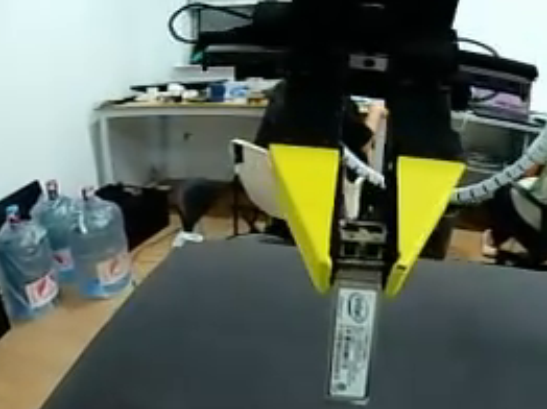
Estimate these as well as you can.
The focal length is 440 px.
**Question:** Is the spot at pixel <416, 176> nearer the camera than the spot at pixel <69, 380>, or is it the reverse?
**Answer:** spot at pixel <416, 176>

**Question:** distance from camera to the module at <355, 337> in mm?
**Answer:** 136

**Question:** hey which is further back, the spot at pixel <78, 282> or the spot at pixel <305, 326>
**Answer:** spot at pixel <78, 282>

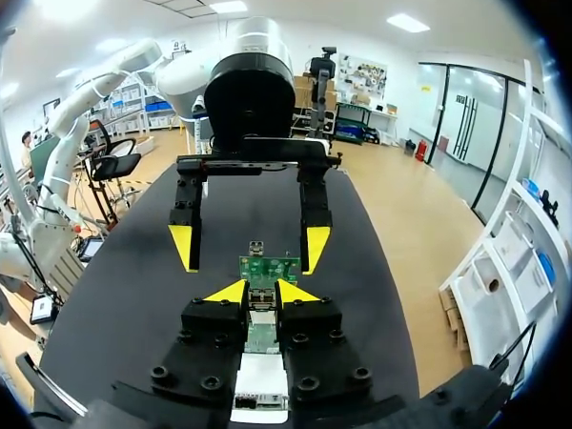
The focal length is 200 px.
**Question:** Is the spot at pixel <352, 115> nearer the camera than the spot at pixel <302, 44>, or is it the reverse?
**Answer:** spot at pixel <302, 44>

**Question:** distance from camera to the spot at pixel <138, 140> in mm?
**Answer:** 2637

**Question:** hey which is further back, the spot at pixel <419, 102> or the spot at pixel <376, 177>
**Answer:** spot at pixel <419, 102>

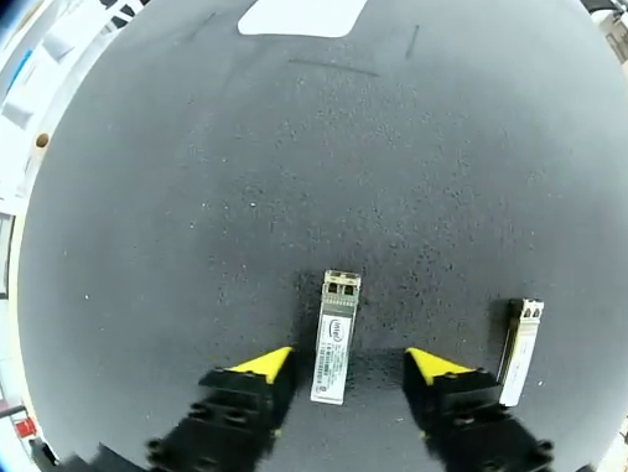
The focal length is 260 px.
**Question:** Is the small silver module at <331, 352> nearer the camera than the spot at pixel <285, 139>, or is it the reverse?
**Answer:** small silver module at <331, 352>

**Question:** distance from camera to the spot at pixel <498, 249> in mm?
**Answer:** 102

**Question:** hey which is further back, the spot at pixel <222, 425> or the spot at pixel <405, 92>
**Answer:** spot at pixel <405, 92>

